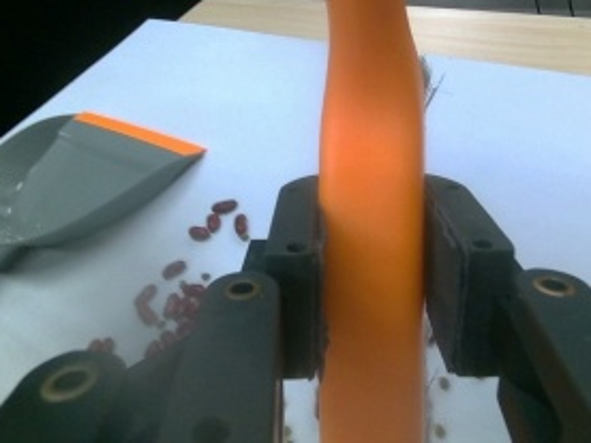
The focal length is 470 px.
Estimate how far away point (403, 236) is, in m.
0.09
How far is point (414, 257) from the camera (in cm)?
9.0
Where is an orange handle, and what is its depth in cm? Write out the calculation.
Location: (369, 180)
Edge pixels: (319, 186), (421, 185)
Apparent size = √((421 − 319)² + (186 − 185)²) = 102 px
True size ≈ 2.0 cm
Depth = focal length × true size ÷ apparent size = 470 × 2.0 ÷ 102 = 9.2 cm
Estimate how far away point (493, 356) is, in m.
0.08
